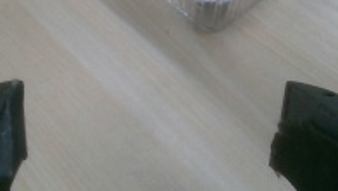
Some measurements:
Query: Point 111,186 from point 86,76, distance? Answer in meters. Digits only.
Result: 0.056
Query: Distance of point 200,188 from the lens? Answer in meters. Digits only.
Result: 0.160
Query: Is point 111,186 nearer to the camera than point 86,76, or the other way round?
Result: point 111,186
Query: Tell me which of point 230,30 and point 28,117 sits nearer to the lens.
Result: point 28,117
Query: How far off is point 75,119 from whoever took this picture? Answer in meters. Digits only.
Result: 0.171
